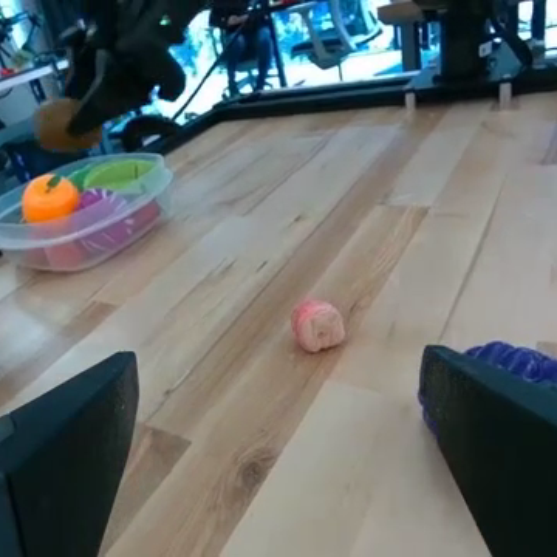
Operator: In a pixel editor, which arrow, left or right, would you hold to drag a marker placed on the small pink wrinkled toy fruit seen at <316, 319> over to the tupperware?
Robot: Left
Operator: For someone standing opposite the camera and facing it, is the tupperware to their right or left of the small pink wrinkled toy fruit seen at <316, 319>?
Robot: Right
Operator: Would the test x > width / 2 evaluate to true for the orange toy fruit seen at <48, 201>?
Robot: No
Operator: Towing the small pink wrinkled toy fruit seen at <316, 319> and the tupperware away from the lens together, is the small pink wrinkled toy fruit seen at <316, 319> the trailing one?
Robot: Yes
